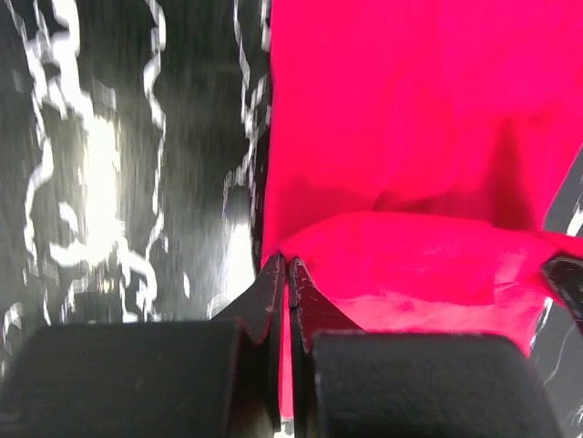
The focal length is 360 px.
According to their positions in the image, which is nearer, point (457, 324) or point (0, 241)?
point (0, 241)

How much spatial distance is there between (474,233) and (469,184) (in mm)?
28

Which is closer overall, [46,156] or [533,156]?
[46,156]

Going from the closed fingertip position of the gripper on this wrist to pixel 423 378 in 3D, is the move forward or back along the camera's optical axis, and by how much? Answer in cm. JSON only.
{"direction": "back", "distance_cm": 11.7}

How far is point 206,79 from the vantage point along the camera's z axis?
0.167 meters

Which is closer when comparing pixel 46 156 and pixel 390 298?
pixel 46 156

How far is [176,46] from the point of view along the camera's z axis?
0.160 m

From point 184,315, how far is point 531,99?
8.99 inches

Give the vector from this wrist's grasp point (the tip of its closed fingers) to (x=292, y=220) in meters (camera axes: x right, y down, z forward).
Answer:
(0.002, -0.020, 0.038)

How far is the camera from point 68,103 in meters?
0.159

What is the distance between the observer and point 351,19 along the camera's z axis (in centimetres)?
16.2

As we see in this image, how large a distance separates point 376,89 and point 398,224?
2.73 inches

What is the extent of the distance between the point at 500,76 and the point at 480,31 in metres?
0.025

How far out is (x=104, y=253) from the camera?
0.185m

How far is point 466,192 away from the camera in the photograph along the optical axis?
0.201m

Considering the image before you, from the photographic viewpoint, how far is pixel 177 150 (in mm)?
175

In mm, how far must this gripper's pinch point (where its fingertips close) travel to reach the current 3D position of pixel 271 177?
55

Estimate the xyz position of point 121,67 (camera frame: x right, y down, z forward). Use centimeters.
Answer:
(-7.7, -7.0, 15.8)

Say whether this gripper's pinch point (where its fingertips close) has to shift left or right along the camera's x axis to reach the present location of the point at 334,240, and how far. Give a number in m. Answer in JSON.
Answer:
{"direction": "right", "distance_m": 0.023}

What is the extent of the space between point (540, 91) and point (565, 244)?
0.275 feet

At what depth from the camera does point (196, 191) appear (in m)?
0.184

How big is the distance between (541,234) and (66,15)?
0.255 meters

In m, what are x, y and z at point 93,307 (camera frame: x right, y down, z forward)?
(-0.110, 0.047, 0.194)

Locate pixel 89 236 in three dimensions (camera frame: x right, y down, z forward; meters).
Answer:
(-0.104, 0.007, 0.181)

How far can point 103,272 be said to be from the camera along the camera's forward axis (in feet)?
0.619
